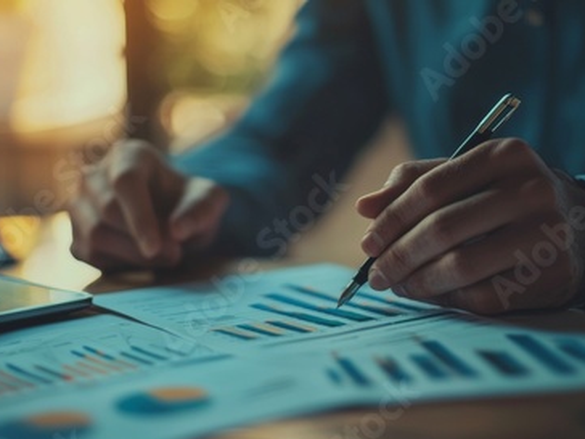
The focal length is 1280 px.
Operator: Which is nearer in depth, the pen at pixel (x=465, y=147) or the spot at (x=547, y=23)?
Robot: pen at pixel (x=465, y=147)
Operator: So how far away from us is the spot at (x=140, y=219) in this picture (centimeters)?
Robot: 68.2
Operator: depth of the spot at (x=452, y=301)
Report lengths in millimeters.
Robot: 569
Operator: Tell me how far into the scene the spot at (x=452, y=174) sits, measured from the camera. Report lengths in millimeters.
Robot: 562
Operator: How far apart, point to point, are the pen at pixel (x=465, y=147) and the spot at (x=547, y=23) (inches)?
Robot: 11.1
